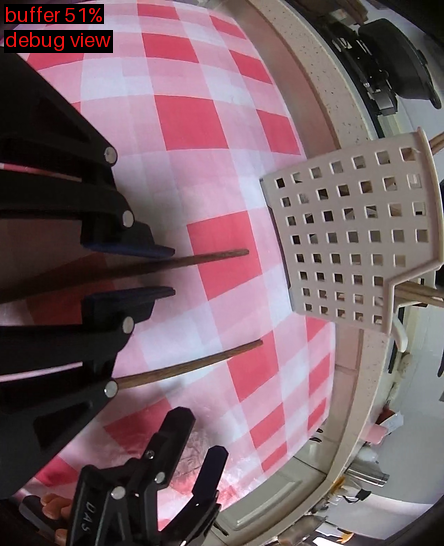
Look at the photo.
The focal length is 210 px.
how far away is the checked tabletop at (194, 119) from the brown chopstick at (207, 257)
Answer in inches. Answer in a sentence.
The estimated distance from the checked tabletop at (194, 119) to the brown chopstick at (207, 257) is 4.5 inches.
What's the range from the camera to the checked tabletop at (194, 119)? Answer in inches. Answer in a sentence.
Along the camera's viewing axis, the checked tabletop at (194, 119) is 5.4 inches out.
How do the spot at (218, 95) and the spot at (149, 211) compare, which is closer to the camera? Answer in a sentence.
The nearer to the camera, of the spot at (218, 95) and the spot at (149, 211), is the spot at (149, 211).
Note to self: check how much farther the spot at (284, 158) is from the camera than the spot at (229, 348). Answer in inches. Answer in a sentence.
Behind the spot at (229, 348), at a greater camera distance, sits the spot at (284, 158), by 1.3 inches.
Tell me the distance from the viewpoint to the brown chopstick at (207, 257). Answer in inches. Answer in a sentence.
In this image, the depth of the brown chopstick at (207, 257) is roughly 5.9 inches.
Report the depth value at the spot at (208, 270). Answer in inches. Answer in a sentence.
The spot at (208, 270) is at a depth of 6.0 inches.
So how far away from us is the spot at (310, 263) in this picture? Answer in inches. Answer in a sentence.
The z-distance from the camera to the spot at (310, 263) is 6.7 inches.
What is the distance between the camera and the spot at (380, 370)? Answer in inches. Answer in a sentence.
The spot at (380, 370) has a depth from the camera of 8.0 inches.
